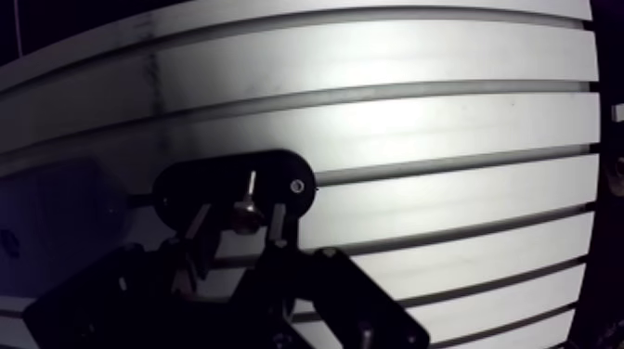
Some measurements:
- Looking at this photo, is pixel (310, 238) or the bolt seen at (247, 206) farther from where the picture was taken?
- pixel (310, 238)
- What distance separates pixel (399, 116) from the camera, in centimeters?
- 21.1 cm
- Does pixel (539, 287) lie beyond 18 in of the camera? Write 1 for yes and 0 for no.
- 0
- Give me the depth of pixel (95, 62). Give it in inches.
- 8.1 in
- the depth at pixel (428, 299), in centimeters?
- 24.8 cm
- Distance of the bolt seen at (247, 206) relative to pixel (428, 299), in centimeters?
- 16.2 cm
